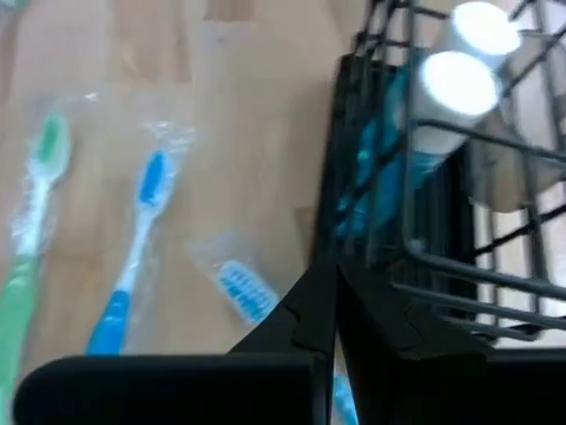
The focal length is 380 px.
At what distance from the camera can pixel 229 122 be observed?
20.5cm

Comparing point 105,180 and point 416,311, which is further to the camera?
point 105,180

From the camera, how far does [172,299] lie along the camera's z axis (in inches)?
6.51

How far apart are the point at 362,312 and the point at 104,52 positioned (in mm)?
206

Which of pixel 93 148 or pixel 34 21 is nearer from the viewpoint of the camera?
pixel 93 148

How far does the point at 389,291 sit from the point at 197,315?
10.6cm

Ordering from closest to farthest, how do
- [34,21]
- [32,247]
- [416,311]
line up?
[416,311] → [32,247] → [34,21]

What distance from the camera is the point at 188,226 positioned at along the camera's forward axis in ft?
0.59

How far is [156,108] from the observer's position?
7.95 inches

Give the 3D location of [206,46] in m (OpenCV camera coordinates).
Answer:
(-0.044, -0.096, 0.225)

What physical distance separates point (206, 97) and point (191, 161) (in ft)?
0.14

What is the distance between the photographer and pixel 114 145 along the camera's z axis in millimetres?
190

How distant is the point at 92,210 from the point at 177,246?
41 mm

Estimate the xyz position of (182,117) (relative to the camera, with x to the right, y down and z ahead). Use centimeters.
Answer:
(-5.2, -4.9, 20.2)

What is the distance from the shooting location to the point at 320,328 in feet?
0.21

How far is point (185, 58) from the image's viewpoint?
0.718 feet

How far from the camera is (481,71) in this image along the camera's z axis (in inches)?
4.50

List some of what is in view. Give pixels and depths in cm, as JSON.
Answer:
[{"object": "wrapped green toothbrush", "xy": [20, 287], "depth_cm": 15.7}]
